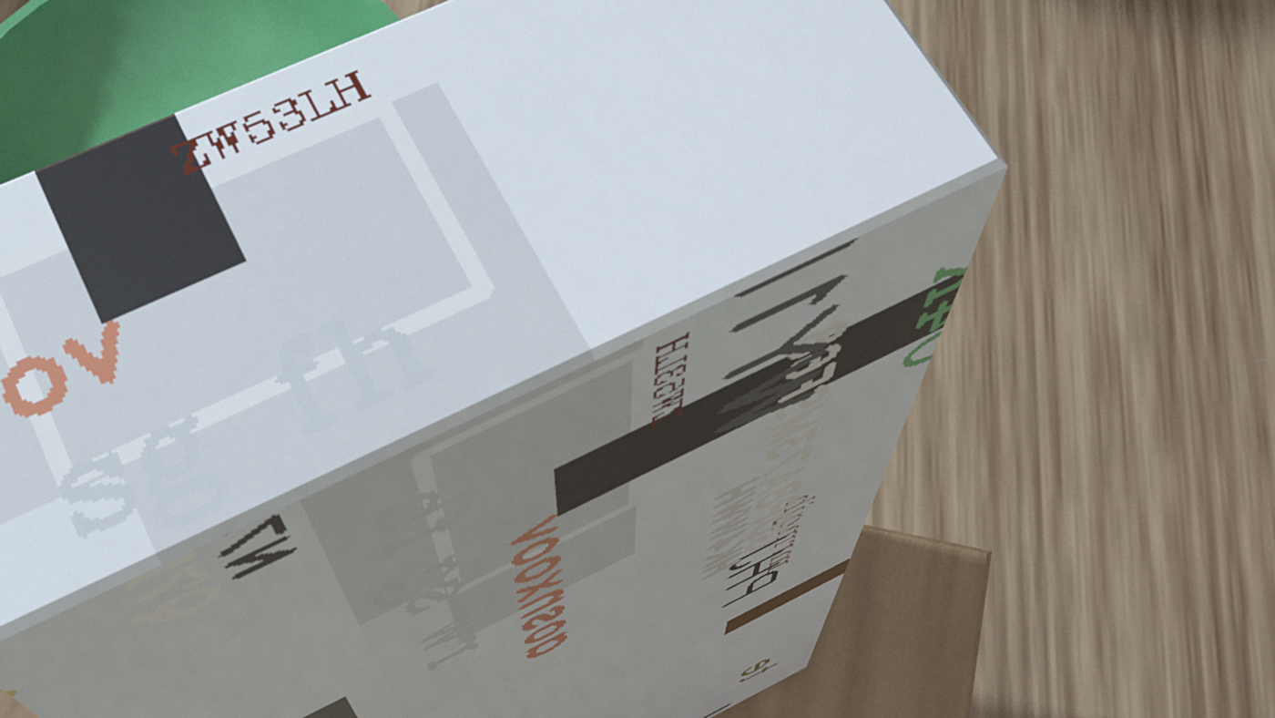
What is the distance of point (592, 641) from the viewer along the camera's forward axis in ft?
0.711

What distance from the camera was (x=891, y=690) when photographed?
304 millimetres

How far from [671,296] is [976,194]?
3.1cm

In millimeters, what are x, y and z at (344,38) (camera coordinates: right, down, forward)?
(-77, -84, 442)

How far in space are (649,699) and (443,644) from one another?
8.2 centimetres

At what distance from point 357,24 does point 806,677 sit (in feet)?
0.729

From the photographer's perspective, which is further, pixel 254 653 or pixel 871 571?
pixel 871 571

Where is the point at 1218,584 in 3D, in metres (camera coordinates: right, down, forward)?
(0.138, 0.054, 0.402)

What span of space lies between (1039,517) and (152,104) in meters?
0.254

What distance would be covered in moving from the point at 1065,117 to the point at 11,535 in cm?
37.3

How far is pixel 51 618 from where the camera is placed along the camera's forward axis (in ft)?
0.432

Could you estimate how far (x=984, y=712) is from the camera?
388 millimetres

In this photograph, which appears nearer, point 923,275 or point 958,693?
point 923,275

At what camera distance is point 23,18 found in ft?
1.408

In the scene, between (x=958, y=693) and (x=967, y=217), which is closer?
(x=967, y=217)

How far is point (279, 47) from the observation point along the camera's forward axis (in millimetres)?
449

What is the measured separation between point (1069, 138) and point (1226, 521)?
0.369 feet

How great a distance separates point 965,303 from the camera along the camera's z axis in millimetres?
433

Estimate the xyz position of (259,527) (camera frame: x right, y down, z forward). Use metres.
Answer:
(-0.031, 0.014, 0.136)

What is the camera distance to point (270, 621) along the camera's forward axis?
0.155 metres

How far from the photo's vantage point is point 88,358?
0.459 feet
